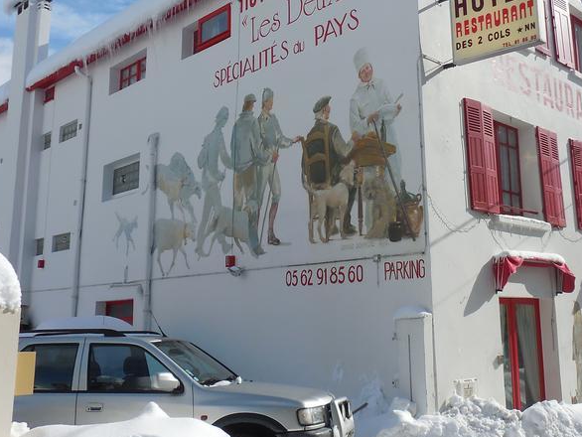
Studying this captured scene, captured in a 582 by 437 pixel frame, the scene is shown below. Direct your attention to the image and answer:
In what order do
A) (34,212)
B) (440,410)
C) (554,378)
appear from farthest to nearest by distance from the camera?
(34,212) → (554,378) → (440,410)

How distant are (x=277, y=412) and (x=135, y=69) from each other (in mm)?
11653

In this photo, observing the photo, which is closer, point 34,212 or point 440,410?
point 440,410

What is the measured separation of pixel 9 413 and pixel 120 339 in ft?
9.06

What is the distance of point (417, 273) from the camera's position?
404 inches

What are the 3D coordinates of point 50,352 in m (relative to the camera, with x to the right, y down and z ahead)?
(-2.61, 1.44, 8.35)

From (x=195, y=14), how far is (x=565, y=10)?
25.2 ft

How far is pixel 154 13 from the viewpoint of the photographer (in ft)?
51.9

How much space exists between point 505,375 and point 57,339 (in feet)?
21.9

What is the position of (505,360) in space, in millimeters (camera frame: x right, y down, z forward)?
(3334, 2193, 11504)

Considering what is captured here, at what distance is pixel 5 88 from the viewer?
21.9 m

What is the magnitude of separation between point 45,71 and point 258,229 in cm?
967

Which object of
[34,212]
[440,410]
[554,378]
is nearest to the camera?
[440,410]

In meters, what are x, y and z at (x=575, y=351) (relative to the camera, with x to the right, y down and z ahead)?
(5.00, 2.32, 12.91)

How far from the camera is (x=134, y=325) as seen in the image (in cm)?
1513

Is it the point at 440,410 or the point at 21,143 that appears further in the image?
the point at 21,143

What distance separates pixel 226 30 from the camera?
47.4 feet

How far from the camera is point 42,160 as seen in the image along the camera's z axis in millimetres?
19758

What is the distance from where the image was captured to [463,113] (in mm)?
11244

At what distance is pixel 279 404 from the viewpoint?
24.5 ft

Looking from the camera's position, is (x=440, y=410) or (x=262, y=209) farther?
(x=262, y=209)

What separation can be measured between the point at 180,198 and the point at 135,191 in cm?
171

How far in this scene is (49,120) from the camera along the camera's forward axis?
65.7 ft
